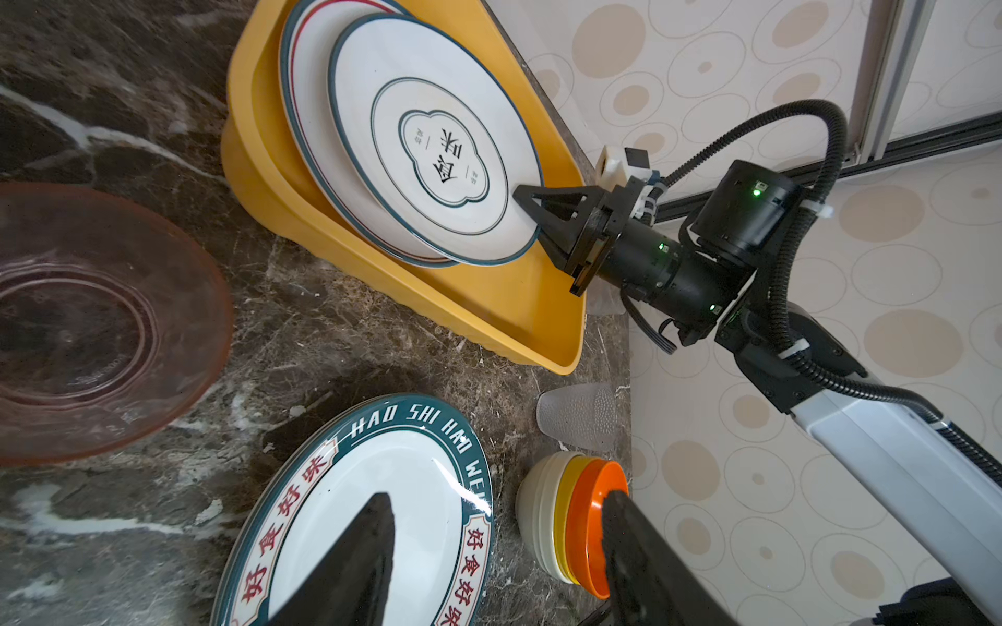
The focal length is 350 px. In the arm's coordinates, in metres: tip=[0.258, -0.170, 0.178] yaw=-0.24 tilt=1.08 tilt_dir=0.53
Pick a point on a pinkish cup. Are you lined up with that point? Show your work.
Pinkish cup: pixel (81, 325)
Spot straight below the gripper: (241, 451)
Gap right in the image ~ -0.067 m
Gap up in the image ~ 0.058 m
Image right, in the arm's axes = (cos(yaw), sin(yaw)) = (cos(-0.24), sin(-0.24)) = (0.971, -0.238)
Image up, in the arm's axes = (-sin(yaw), cos(yaw)) = (0.238, 0.971)
Move = gap right * image right + gap up * image up = -0.067 * (0.971, -0.238) + 0.058 * (0.238, 0.971) = (-0.051, 0.072) m
New position = tip + move = (0.258, -0.170) + (-0.051, 0.072) = (0.207, -0.098) m
Distance to move = sqrt((-0.051)**2 + 0.072**2) = 0.088 m
Lined up (within 0.02 m)? 0.088 >= 0.02, so no
